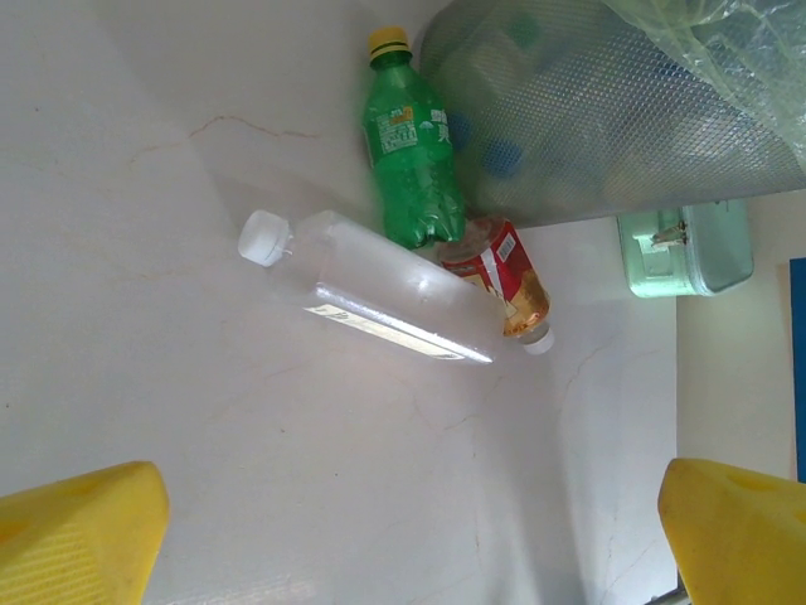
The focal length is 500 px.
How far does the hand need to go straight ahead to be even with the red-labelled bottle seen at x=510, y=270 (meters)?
approximately 0.299 meters
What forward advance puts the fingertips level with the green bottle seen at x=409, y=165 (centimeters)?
approximately 28.7 centimeters
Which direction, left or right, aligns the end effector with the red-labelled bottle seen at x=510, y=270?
right
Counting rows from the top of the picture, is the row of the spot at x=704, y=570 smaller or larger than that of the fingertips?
larger
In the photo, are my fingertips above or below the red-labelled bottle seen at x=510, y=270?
below
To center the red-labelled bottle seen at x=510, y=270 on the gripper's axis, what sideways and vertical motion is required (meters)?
right by 0.081 meters / down by 0.077 meters
